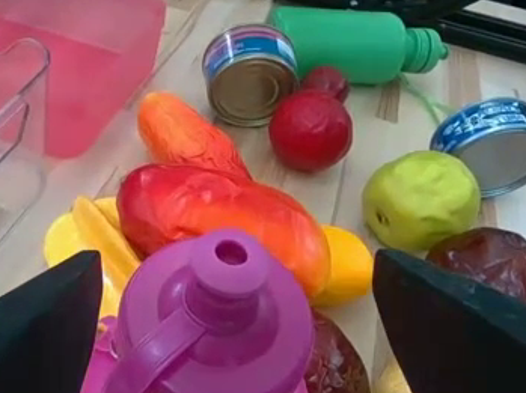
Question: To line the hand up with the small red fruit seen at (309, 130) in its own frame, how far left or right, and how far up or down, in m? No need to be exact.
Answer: Right by 0.07 m and down by 0.03 m.

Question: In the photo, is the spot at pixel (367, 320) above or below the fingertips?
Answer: Below.

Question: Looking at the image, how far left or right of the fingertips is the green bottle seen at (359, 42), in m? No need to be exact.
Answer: Right by 0.14 m.

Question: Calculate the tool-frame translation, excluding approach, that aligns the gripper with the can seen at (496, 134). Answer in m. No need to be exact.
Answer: Right by 0.21 m and down by 0.03 m.

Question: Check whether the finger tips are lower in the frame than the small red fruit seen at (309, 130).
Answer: Yes.

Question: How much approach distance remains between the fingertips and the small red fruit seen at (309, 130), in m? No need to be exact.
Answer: Approx. 0.28 m.

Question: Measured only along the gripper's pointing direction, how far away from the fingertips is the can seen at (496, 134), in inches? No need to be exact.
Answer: Approx. 10 in.

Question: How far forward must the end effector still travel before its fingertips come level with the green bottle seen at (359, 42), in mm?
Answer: Approx. 400 mm.

